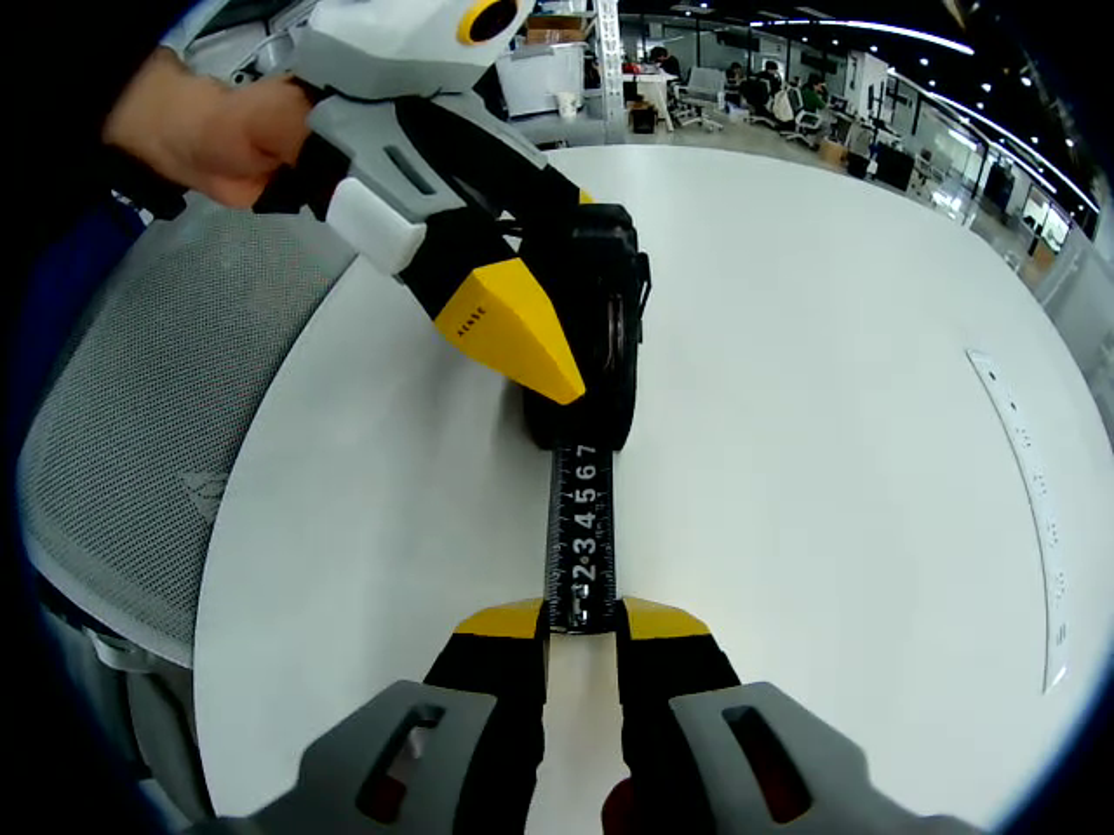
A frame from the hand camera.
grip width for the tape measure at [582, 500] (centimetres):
2.2
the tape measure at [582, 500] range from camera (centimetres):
13.0
